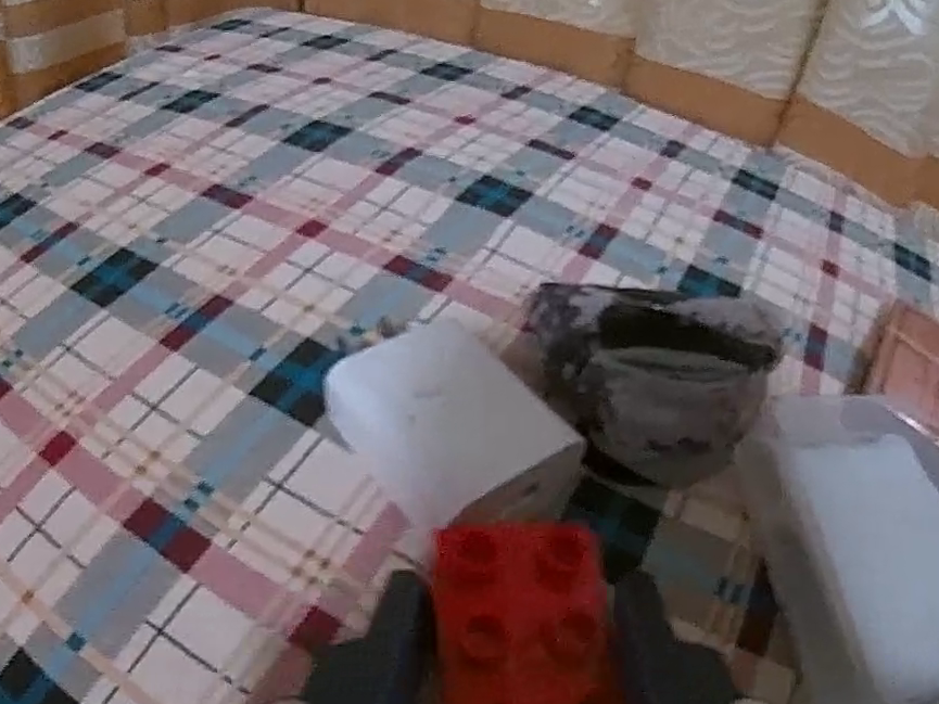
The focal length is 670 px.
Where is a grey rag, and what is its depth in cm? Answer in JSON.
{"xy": [658, 379], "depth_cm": 14.2}
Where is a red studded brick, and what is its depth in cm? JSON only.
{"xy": [538, 682], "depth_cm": 10.2}
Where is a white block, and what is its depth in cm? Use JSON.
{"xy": [452, 422], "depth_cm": 13.6}
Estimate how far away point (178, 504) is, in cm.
13.4
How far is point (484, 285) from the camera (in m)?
0.20
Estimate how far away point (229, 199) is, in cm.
21.1
